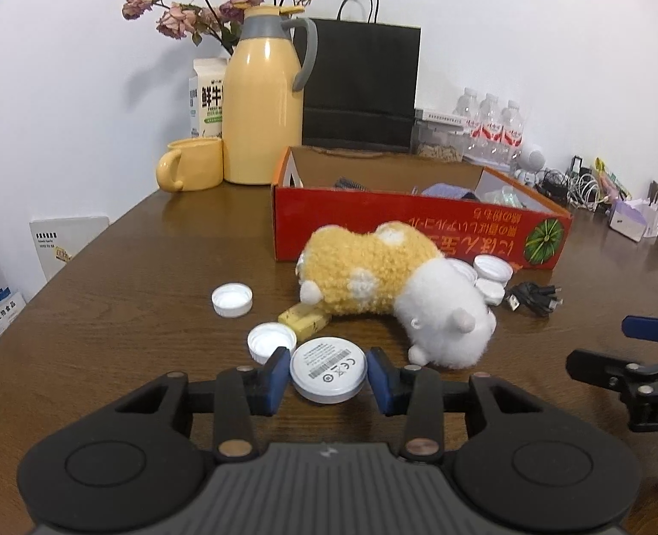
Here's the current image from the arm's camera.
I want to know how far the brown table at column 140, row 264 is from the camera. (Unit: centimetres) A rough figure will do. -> about 27 cm
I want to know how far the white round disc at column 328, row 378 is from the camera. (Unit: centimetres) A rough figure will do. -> about 14 cm
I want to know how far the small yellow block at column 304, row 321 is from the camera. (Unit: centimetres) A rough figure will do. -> about 20 cm
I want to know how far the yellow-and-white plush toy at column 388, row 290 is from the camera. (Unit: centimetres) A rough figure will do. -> about 20 cm
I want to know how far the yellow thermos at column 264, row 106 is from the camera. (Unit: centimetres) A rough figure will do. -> about 45 cm
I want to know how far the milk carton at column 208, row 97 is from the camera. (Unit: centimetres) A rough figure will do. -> about 50 cm
